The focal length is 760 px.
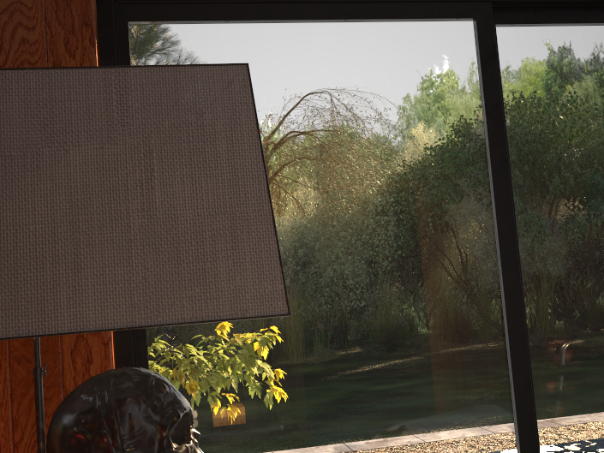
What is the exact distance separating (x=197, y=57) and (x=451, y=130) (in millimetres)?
733

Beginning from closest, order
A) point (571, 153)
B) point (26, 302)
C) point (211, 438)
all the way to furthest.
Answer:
point (26, 302)
point (211, 438)
point (571, 153)

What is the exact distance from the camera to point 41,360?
183 cm

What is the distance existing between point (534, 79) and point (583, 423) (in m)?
1.02

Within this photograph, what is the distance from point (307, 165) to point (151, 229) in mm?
1310

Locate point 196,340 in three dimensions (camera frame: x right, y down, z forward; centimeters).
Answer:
(-27, 29, 197)

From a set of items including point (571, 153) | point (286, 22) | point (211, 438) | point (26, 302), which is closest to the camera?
point (26, 302)

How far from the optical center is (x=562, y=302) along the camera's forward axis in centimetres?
219

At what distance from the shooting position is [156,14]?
2.04 m

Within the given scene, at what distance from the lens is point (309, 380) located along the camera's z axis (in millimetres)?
2006

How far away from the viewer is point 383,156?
2.10m

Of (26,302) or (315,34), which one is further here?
(315,34)

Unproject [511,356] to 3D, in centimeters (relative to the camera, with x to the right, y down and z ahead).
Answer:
(58, 36, 210)

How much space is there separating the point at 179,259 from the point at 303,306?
49.9 inches

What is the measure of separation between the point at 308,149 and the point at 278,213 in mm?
196

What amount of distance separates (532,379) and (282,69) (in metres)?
1.12

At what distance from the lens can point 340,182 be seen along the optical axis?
2.08 m

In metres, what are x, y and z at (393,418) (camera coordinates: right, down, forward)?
(0.25, 0.51, 2.03)

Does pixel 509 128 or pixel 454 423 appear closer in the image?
pixel 454 423

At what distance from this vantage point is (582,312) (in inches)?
86.6

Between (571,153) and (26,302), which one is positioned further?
(571,153)

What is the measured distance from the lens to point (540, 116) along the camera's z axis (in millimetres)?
2243

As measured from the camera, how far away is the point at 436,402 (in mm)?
2057
